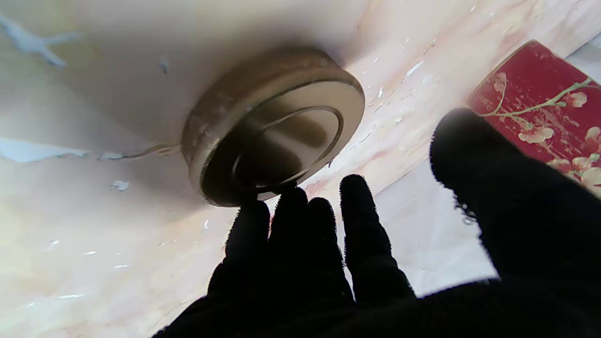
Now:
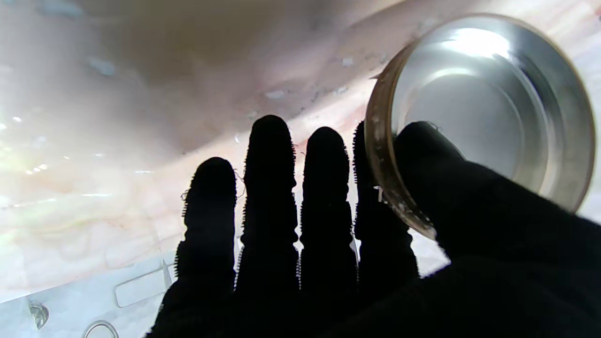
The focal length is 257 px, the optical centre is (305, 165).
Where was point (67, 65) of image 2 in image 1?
[95, 189]
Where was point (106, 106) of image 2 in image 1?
[110, 213]
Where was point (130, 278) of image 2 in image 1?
out of view
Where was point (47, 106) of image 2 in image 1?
[70, 218]
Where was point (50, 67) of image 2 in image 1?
[84, 191]
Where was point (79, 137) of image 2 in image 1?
[81, 239]
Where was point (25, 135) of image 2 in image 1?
[42, 242]
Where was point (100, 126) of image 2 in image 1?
[101, 228]
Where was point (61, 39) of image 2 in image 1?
[98, 174]
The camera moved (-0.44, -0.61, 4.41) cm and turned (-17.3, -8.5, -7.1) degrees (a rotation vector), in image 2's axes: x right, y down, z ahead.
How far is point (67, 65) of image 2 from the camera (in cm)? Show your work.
Same point in image 1: (95, 189)
Lens distortion: small
Without the rotation = (95, 189) rotated by (17.3, 8.5, 7.1) degrees = (150, 90)
Parallax in x = 150 − 67 = 83 px
Pixels from centre = 150 − 305 = -155 px
Depth = (focal length × move right − pixels from centre × move ahead) / parallax = (257 × (-0.44) − (-155) × 4.41) / 83 = (-113.08 − (-683.55)) / 83 = 570.47 / 83 = 6.9 cm
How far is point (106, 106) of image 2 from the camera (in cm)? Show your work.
Same point in image 1: (110, 213)
Lens distortion: small
Without the rotation = (110, 213) rotated by (17.3, 8.5, 7.1) degrees = (165, 114)
Parallax in x = 165 − 106 = 59 px
Pixels from centre = 165 − 305 = -140 px
Depth = (focal length × move right − pixels from centre × move ahead) / parallax = (257 × (-0.44) − (-140) × 4.41) / 59 = (-113.08 − (-617.4)) / 59 = 504.32 / 59 = 8.5 cm
